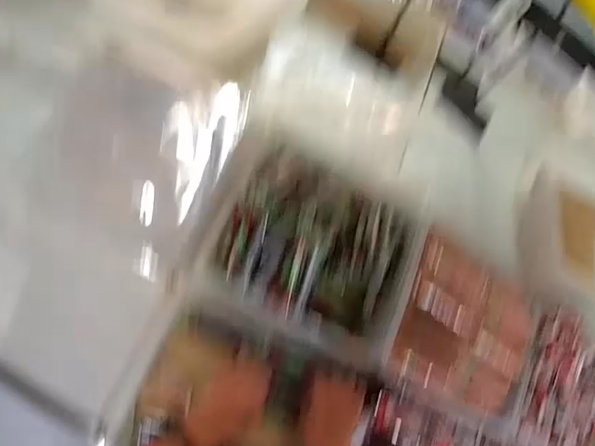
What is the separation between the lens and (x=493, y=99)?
97.0 cm

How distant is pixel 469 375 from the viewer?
669mm

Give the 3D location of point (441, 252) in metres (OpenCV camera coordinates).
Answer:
(0.246, 0.043, 0.709)

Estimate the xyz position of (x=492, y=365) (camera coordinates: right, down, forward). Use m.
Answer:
(0.351, 0.236, 0.678)

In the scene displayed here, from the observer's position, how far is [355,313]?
2.096 feet

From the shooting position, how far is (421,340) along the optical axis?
651 mm

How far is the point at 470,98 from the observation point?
0.98 metres

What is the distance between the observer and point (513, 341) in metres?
0.70

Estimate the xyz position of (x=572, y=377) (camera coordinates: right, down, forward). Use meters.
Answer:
(0.555, 0.272, 0.687)

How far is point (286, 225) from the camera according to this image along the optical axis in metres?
0.63

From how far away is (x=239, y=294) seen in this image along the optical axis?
0.61m

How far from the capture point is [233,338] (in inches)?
26.55
